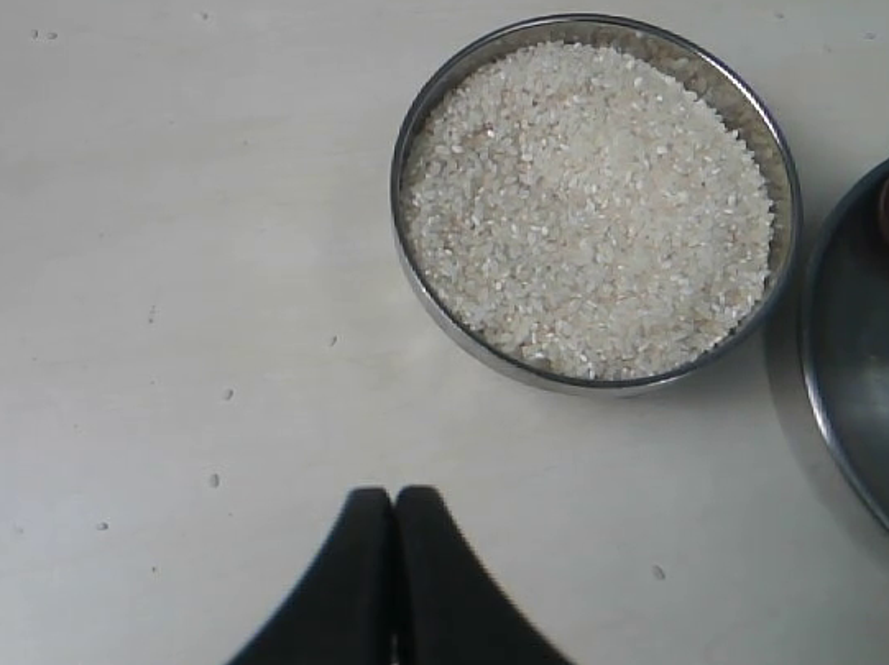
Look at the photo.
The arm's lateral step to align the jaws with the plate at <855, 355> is 18.2 centimetres right.
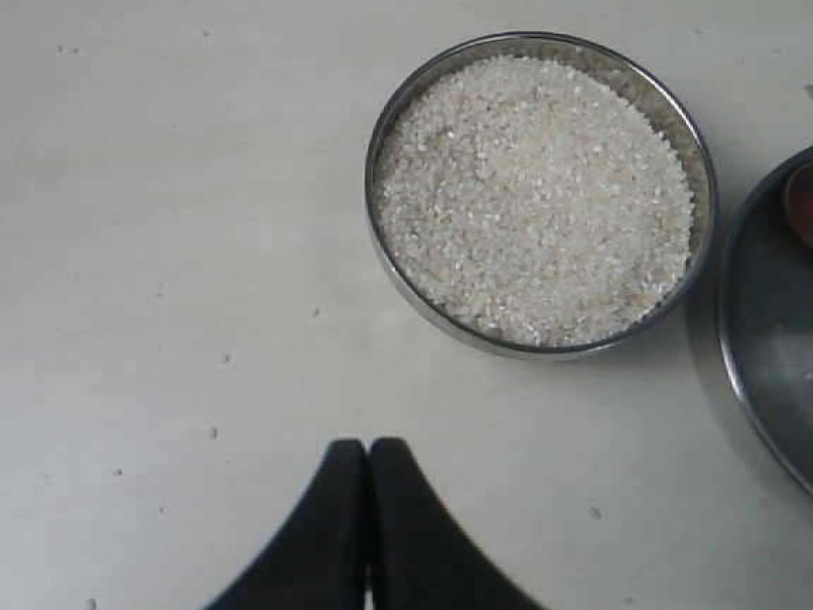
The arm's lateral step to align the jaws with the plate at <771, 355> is 18.3 centimetres right.
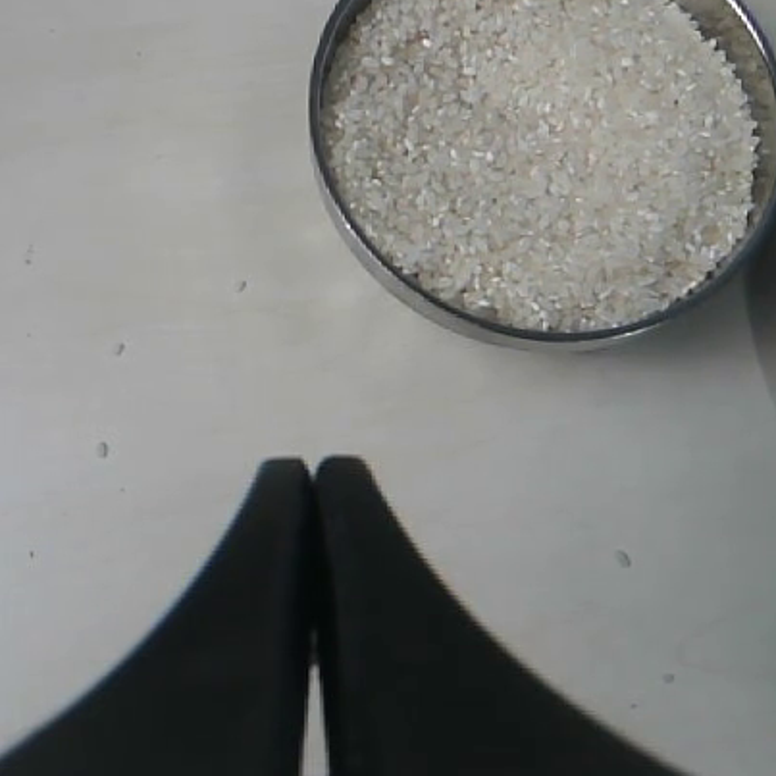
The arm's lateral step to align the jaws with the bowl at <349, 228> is 1.2 centimetres right.
